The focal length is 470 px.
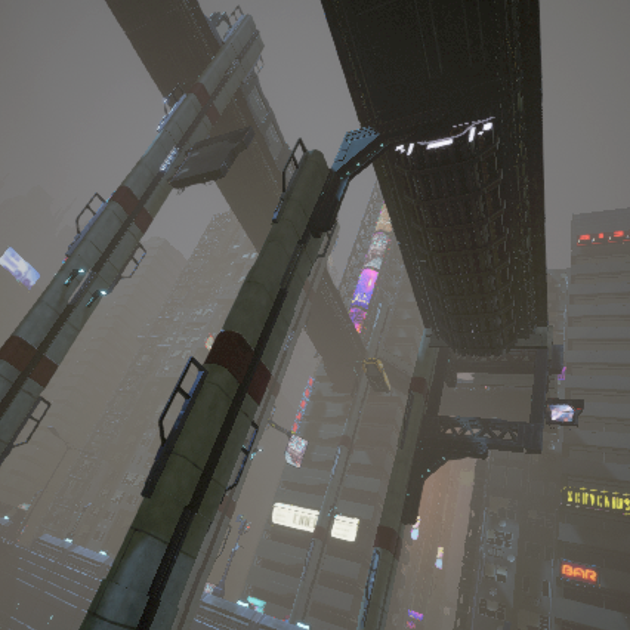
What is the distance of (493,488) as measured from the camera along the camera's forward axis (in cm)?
4531

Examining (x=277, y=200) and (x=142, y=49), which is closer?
(x=142, y=49)

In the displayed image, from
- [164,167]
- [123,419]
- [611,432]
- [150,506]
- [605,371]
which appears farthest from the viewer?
[123,419]

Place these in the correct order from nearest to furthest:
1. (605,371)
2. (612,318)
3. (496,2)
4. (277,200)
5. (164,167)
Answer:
1. (496,2)
2. (164,167)
3. (277,200)
4. (605,371)
5. (612,318)

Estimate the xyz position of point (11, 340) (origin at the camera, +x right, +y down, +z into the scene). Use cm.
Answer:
(-1173, 103, 1715)

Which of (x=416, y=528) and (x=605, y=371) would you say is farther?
(x=416, y=528)

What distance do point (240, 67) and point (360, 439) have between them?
1548 inches

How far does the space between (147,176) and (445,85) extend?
47.1 feet

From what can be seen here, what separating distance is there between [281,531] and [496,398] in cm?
2646

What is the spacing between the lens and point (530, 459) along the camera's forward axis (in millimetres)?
47072

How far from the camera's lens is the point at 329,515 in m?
40.7

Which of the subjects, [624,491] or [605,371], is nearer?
[624,491]

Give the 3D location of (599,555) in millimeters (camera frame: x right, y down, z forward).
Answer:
(22517, 19375, 38029)

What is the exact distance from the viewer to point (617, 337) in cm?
4992

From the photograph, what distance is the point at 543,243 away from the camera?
21340mm

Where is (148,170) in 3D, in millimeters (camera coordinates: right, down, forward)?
(-8378, -7012, 23858)

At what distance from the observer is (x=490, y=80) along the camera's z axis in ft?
53.3

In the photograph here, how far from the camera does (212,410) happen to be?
1138cm

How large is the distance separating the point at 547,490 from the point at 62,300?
44.9m

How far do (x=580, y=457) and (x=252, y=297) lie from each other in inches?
1643

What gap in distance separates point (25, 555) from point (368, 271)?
188ft

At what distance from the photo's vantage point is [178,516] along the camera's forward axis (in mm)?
10184

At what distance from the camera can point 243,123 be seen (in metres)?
34.4
